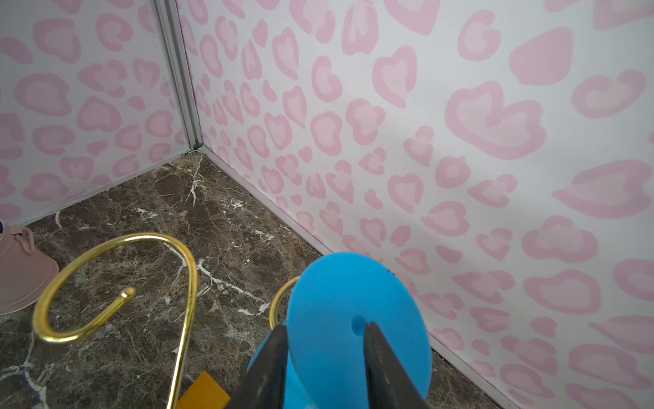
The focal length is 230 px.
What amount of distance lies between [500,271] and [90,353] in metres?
0.62

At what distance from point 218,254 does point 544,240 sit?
1.735 feet

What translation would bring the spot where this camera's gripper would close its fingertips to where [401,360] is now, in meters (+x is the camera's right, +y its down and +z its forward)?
(0.033, 0.010, 0.001)

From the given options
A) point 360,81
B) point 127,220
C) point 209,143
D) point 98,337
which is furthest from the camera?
point 209,143

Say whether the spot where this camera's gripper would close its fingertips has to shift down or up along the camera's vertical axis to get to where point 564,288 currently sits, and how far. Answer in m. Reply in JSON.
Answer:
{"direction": "down", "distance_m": 0.049}

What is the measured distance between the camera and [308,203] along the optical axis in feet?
1.70

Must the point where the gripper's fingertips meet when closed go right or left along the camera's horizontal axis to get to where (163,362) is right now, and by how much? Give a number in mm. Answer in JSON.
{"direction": "left", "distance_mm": 249}

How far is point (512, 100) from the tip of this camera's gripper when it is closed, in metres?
0.29

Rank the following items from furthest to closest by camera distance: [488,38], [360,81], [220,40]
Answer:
[220,40] > [360,81] > [488,38]

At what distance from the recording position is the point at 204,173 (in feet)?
1.94

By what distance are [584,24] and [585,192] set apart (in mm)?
148

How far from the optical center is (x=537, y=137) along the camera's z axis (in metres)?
0.24

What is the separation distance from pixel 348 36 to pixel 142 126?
0.54m

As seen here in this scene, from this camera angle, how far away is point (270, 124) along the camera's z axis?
46.4 cm

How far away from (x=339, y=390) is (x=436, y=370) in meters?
0.46

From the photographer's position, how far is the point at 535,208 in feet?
0.89

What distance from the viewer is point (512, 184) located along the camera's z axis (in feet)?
0.89

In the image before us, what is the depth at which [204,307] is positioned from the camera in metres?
0.41

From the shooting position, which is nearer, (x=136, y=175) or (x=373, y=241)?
(x=373, y=241)

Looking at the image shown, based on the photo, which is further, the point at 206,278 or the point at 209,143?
the point at 209,143

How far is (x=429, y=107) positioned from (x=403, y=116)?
0.113 ft

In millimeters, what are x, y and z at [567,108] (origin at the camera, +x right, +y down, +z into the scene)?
(231, -87, 217)

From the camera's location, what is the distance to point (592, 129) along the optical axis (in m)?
0.21

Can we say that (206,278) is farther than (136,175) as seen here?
No

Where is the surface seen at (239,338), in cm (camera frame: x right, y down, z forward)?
(-14.7, 21.4, 39.1)

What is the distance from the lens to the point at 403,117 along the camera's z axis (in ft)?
1.01

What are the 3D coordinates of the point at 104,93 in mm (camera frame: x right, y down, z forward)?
(-450, -215, 465)
